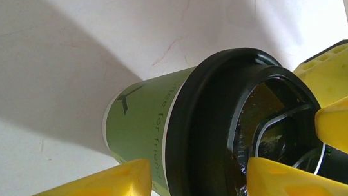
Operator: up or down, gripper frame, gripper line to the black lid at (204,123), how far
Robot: 1.7 centimeters up
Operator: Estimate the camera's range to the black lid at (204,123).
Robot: About 9.3 centimeters
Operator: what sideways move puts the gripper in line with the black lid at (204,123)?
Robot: 0.2 centimeters right
